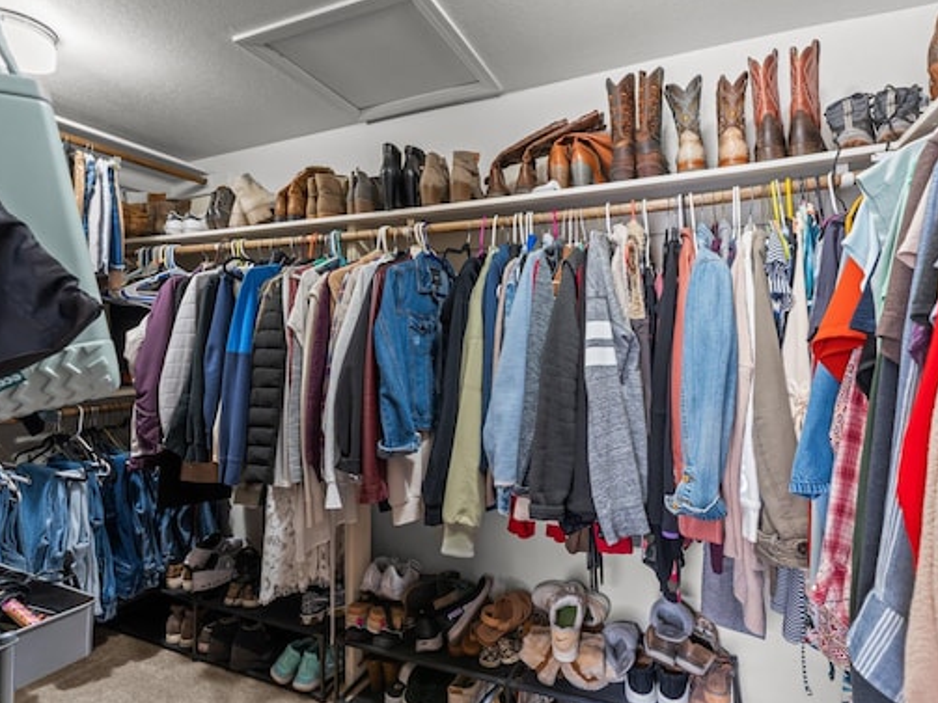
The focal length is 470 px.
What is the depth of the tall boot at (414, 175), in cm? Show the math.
Opposite edges: (414, 146), (411, 206)
Real span ≈ 22.5 cm
Apparent span = √((414 − 411)² + (206 − 146)²) = 60 px
Distance = focal length × real span ÷ apparent span = 470 × 22.5 ÷ 60 = 176.2 cm
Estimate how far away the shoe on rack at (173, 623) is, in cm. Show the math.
Opposite edges: (176, 605), (171, 647)
Real span ≈ 19.4 cm
Apparent span = √((176 − 171)² + (647 − 605)²) = 42 px
Distance = focal length × real span ÷ apparent span = 470 × 19.4 ÷ 42 = 217.1 cm
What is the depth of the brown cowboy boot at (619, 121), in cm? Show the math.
Opposite edges: (621, 76), (622, 180)
Real span ≈ 32.2 cm
Apparent span = √((622 − 621)² + (180 − 76)²) = 104 px
Distance = focal length × real span ÷ apparent span = 470 × 32.2 ÷ 104 = 145.5 cm
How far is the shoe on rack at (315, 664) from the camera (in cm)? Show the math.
Opposite edges: (316, 642), (298, 692)
Real span ≈ 20.6 cm
Apparent span = √((316 − 298)² + (692 − 642)²) = 53 px
Distance = focal length × real span ÷ apparent span = 470 × 20.6 ÷ 53 = 182.7 cm
